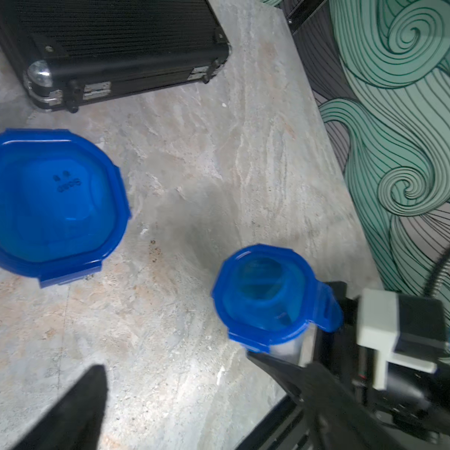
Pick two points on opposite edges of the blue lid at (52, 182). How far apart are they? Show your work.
Physical size: about 8.3 cm
Endpoints: (2, 267), (80, 137)
Size in pixels = sqrt((80 - 2)^2 + (267 - 137)^2) = 152 px
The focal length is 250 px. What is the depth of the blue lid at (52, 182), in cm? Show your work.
Depth = focal length * physical size / size in pixels = 250 * 8.3 / 152 = 13.7 cm
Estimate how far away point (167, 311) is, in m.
0.31
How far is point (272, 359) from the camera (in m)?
0.24
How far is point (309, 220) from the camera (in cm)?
51.0
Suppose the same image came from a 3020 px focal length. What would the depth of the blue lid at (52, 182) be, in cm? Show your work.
Depth = focal length * physical size / size in pixels = 3020 * 8.3 / 152 = 164.9 cm
